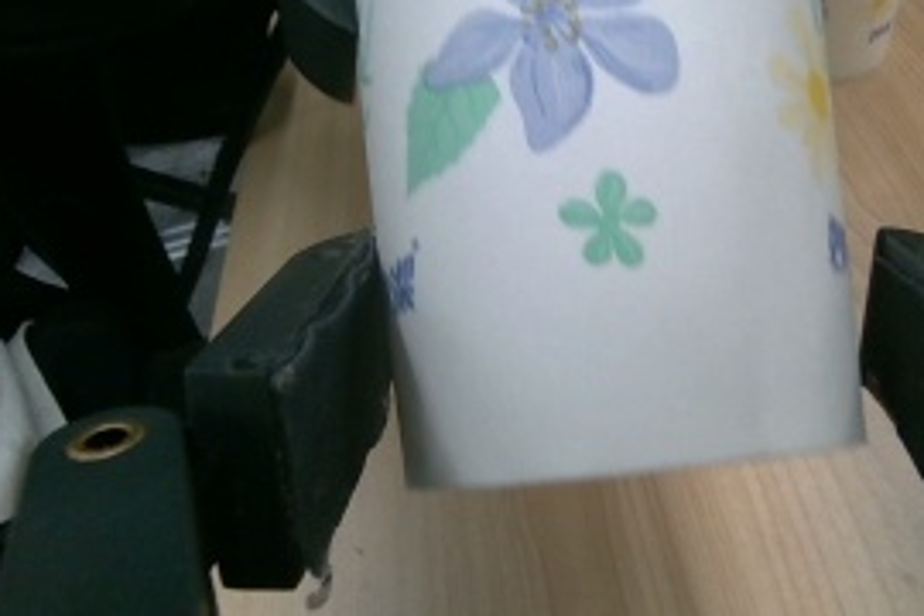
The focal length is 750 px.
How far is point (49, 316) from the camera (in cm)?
32.7
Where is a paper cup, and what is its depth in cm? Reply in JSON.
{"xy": [597, 90], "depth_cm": 8.5}
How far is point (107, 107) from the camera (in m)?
0.407
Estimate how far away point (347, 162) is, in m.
0.348
